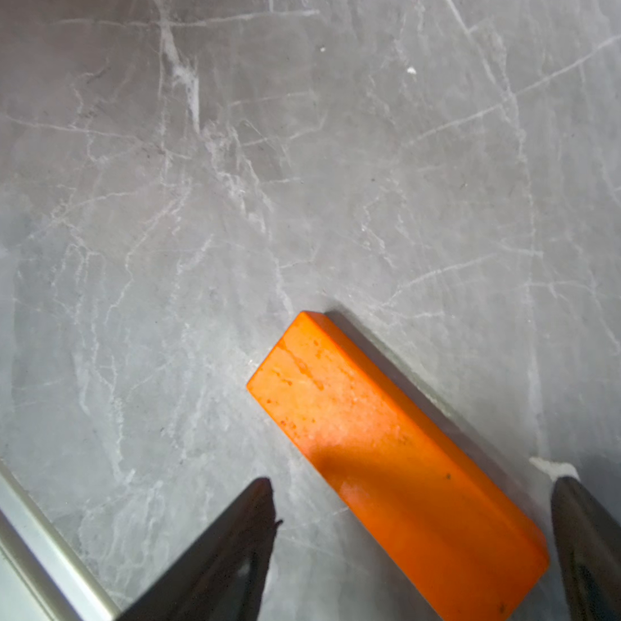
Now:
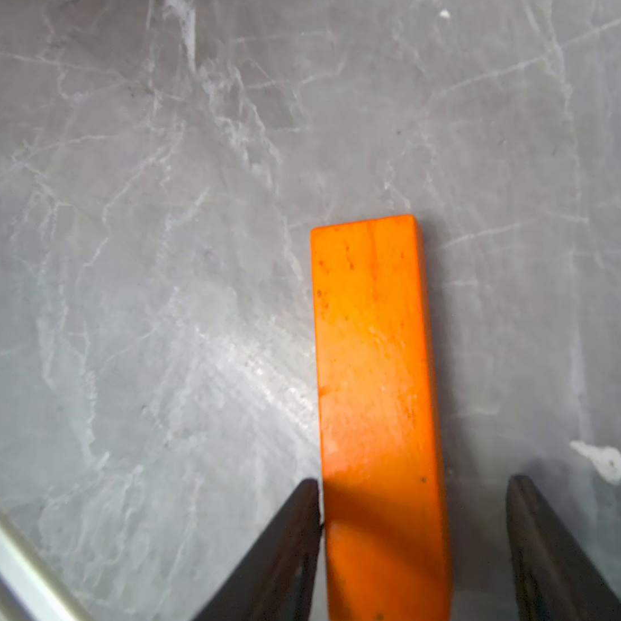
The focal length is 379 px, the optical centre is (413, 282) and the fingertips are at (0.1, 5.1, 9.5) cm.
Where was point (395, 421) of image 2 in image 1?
[368, 440]
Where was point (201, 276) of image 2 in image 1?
[207, 313]
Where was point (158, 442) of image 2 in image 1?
[174, 461]
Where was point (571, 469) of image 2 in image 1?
[530, 484]
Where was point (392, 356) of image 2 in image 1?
[362, 383]
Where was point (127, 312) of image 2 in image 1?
[147, 346]
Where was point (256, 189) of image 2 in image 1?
[252, 235]
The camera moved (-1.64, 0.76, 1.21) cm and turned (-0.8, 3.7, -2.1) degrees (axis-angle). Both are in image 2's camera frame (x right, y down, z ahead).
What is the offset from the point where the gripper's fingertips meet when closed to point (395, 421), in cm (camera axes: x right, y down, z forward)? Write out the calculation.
Match in image 1: (368, 440)
Lens distortion: small
Corrected for the turn = (368, 440) rotated by (0.8, -3.7, 2.1) degrees = (338, 433)
Disparity in x = 338 - 395 = -57 px
Pixels from centre = 338 - 413 = -75 px
Depth = (focal length · move right - pixels from centre · move ahead) / disparity = (379 · (-1.64) - (-75) · 1.21) / (-57) = (-621.56 - (-90.75)) / (-57) = -530.81 / (-57) = 9.3 cm
Right of the camera ≈ -0.4 cm
Down from the camera ≈ 3.2 cm
From the fingertips = (right, down, depth) - fingertips = (-0.4, 3.2, 9.3) - (0.1, 5.1, 9.5) = (-0.5, -1.9, -0.2) cm
Between the fingers? maybe
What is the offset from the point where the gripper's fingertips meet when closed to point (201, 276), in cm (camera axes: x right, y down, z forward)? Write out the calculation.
Match in image 1: (207, 313)
Lens distortion: small
Corrected for the turn = (207, 313) rotated by (0.8, -3.7, 2.1) degrees = (173, 300)
Disparity in x = 173 - 201 = -28 px
Pixels from centre = 173 - 413 = -240 px
Depth = (focal length · move right - pixels from centre · move ahead) / disparity = (379 · (-1.64) - (-240) · 1.21) / (-28) = (-621.56 - (-290.4)) / (-28) = -331.16 / (-28) = 11.8 cm
Right of the camera = (x - centre x) · depth / focal length = (201 - 413) · 11.8 / 379 = -6.6 cm
Down from the camera = (y - centre y) · depth / focal length = (276 - 282) · 11.8 / 379 = -0.2 cm
From the fingertips = (right, down, depth) - fingertips = (-6.6, -0.2, 11.8) - (0.1, 5.1, 9.5) = (-6.7, -5.3, 2.3) cm
Between the fingers? no
